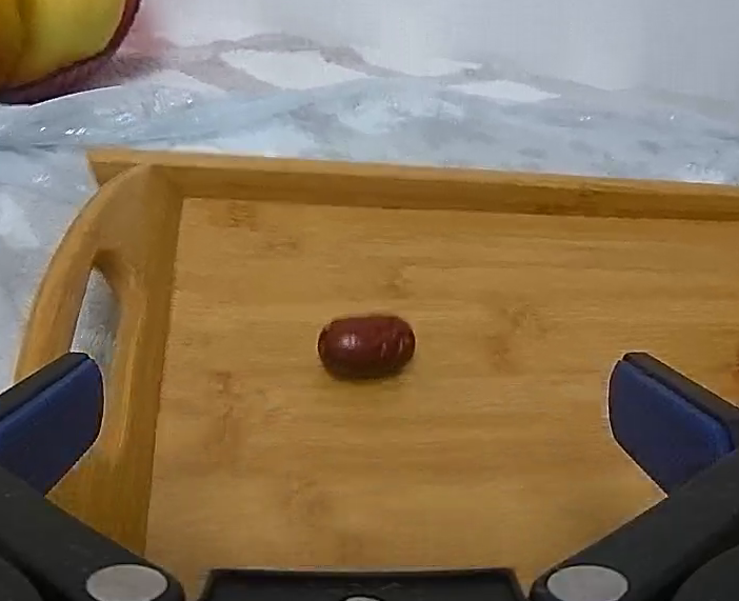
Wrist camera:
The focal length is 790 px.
What's the depth of the surface at (478, 195) in this frame?
a) 56.9 cm b) 35.5 cm
b) 35.5 cm
Is it the surface at (23, 19) or the surface at (221, 162) that's farther from the camera?
a) the surface at (23, 19) b) the surface at (221, 162)
a) the surface at (23, 19)
Estimate how far from the lens the surface at (441, 94) is.
a) 80.1 cm b) 34.8 cm c) 52.8 cm d) 121.4 cm
c) 52.8 cm
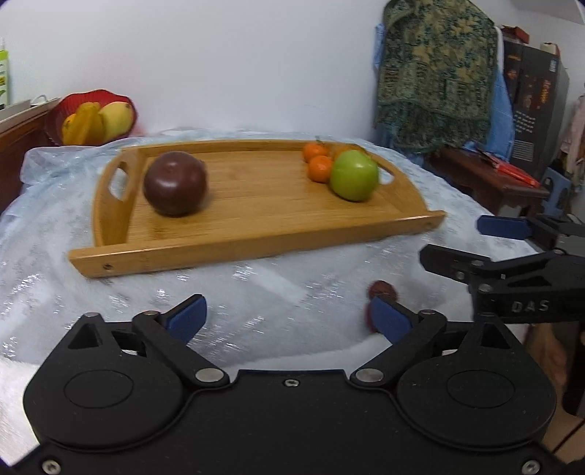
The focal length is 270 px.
What's the depth of the surface at (260, 164) in this frame?
a) 161.9 cm b) 61.3 cm c) 99.6 cm d) 37.7 cm
d) 37.7 cm
Is it the surface at (403, 422) or the surface at (482, 70) that's farther from the camera?
a) the surface at (482, 70) b) the surface at (403, 422)
a) the surface at (482, 70)
Estimate how far from the lens the surface at (112, 223) is.
a) 43.0 cm b) 4.3 cm c) 9.3 cm d) 20.0 cm
d) 20.0 cm
